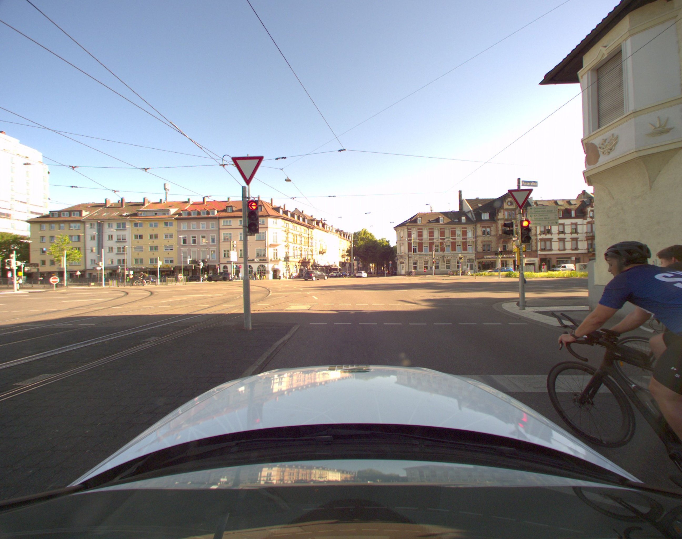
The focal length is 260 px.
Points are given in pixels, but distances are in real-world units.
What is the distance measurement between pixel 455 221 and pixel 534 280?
3637 centimetres

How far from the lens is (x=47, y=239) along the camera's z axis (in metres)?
58.9

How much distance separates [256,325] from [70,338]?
153 inches

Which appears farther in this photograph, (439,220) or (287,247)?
(287,247)

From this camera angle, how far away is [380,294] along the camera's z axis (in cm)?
1435

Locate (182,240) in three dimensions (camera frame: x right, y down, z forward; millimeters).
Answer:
(-37667, -6284, 58742)

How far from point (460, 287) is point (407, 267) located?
1557 inches

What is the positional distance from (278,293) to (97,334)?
9.97 meters

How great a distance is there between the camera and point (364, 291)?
1636cm

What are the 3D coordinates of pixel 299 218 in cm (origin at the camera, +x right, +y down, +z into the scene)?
(-1311, -1369, 7207)

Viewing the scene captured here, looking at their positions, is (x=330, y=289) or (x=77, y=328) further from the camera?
(x=330, y=289)

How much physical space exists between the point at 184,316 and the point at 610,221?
12963 mm

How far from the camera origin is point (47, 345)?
5.07 metres

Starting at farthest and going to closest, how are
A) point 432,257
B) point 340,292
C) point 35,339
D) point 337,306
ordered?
point 432,257, point 340,292, point 337,306, point 35,339

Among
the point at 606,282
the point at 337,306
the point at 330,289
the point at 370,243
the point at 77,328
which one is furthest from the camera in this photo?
the point at 370,243

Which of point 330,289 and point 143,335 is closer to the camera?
point 143,335

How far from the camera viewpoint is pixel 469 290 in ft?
53.8

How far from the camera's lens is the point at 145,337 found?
5694mm

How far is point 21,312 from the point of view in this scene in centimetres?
1066

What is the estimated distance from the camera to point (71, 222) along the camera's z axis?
5851 centimetres

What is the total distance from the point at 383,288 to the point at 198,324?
1362cm

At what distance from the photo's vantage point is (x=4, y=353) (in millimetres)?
4603

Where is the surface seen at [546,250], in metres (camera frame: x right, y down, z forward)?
(44.83, -3.88, 56.95)
